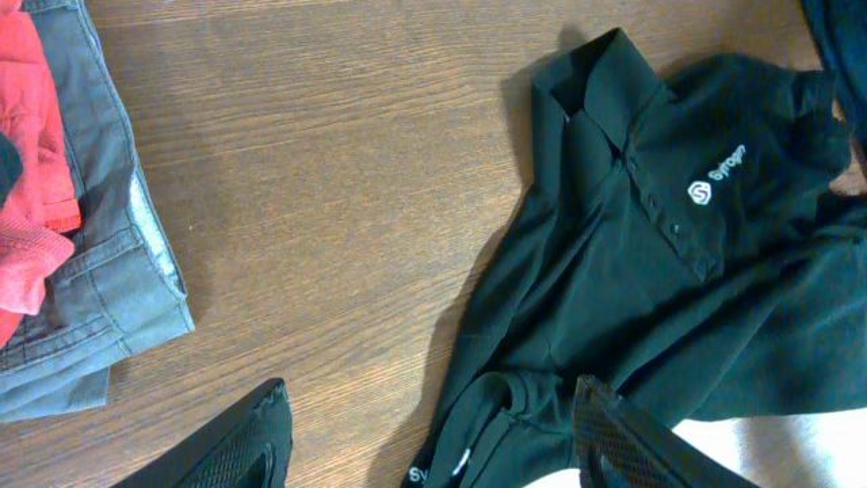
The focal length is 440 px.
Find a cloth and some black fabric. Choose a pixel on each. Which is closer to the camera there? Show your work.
Cloth: at (115, 312), depth ≈ 23.6 cm
Black fabric: at (7, 175), depth ≈ 21.1 cm
Compare the depths: 21.1 < 23.6
Closer to the camera: black fabric
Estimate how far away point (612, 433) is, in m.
0.075
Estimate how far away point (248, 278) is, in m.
0.302
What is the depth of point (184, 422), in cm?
27.9
